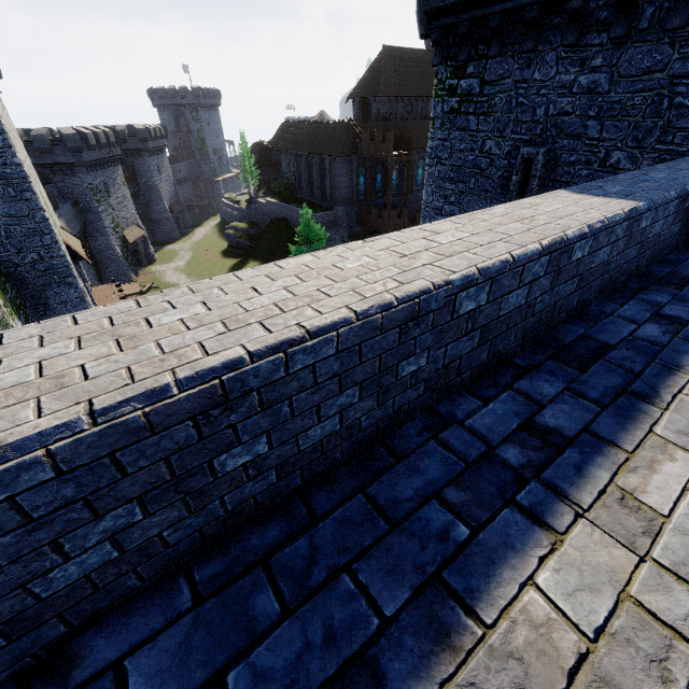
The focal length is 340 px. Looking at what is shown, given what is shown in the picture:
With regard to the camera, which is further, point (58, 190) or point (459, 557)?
point (58, 190)

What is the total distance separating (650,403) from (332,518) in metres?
2.49

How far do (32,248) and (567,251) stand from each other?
1049 inches

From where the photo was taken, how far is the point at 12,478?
1.06m

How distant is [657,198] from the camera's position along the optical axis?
12.3ft

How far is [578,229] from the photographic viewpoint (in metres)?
2.86

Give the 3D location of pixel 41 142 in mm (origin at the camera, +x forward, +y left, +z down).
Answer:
(35625, 31339, -20874)

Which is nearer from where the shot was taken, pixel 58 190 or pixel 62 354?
pixel 62 354

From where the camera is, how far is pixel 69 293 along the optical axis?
21.8m

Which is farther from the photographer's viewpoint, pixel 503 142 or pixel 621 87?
pixel 503 142

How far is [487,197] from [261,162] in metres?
58.0

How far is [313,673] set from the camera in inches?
53.5

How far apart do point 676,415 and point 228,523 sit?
3.06 metres

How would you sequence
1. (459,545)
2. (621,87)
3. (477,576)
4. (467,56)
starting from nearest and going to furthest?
(477,576) < (459,545) < (621,87) < (467,56)

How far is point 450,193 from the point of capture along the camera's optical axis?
12211 mm

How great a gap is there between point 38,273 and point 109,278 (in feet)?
85.4

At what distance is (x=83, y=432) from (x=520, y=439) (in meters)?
2.39

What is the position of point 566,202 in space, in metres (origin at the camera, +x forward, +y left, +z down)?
(3.61, -2.33, -1.48)

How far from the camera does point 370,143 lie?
1542 inches

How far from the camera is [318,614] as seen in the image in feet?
4.97

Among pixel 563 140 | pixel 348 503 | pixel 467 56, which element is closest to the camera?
pixel 348 503

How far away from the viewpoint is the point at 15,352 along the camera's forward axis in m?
1.47

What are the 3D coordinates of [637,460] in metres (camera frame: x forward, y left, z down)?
(2.17, -1.85, 0.73)
